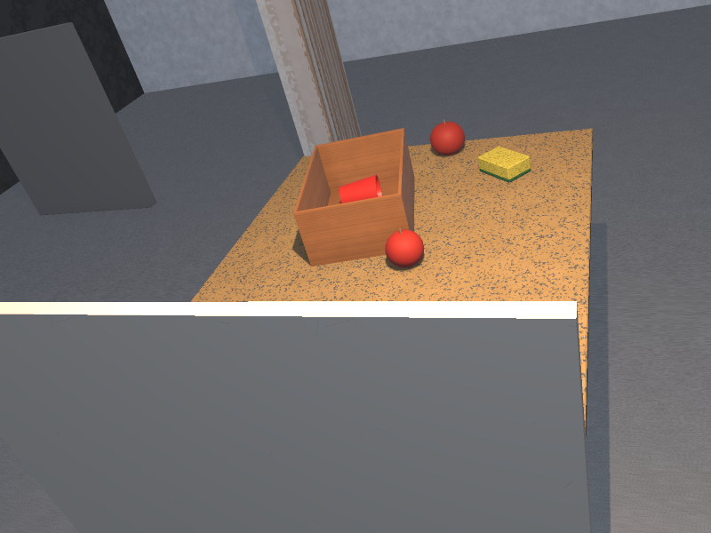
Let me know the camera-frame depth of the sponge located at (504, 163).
Around 1.30 m.
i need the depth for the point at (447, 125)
Around 1.44 m.
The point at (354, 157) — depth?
Around 1.41 m.
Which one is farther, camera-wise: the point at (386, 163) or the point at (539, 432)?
The point at (386, 163).
